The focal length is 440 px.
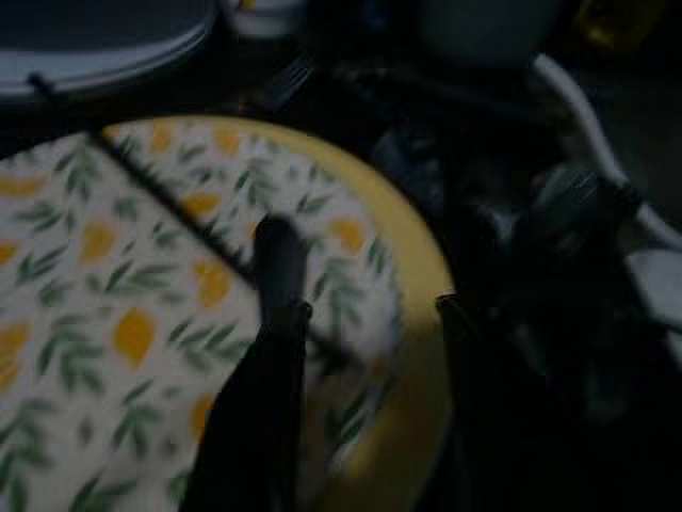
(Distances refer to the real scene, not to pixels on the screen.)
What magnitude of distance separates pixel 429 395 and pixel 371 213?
0.08m

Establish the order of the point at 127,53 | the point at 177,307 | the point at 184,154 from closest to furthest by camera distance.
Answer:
the point at 177,307, the point at 184,154, the point at 127,53

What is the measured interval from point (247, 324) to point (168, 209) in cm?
6.8

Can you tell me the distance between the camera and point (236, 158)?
210mm

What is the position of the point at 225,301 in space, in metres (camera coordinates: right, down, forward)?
(-0.046, 0.018, 0.165)

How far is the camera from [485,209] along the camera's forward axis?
214 mm

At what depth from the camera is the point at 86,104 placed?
0.26 m

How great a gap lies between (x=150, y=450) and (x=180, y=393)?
0.062ft

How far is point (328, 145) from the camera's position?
0.22m

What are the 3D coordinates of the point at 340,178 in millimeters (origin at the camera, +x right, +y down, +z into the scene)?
(-2, -35, 204)

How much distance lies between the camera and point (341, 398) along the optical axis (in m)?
0.14

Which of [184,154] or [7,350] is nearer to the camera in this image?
[7,350]

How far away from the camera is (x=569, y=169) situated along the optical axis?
0.781 ft

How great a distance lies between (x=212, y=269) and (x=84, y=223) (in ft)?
0.20

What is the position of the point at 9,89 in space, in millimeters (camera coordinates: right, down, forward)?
(-191, -93, 246)

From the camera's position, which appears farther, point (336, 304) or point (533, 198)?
point (533, 198)

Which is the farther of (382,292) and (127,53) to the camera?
(127,53)

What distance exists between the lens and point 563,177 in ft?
0.77

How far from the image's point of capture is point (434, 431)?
133mm

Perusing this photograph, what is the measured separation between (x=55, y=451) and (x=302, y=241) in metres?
0.11

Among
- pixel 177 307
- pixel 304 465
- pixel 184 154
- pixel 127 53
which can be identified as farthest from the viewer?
pixel 127 53

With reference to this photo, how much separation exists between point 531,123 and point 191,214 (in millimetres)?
232

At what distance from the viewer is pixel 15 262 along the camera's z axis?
0.17m
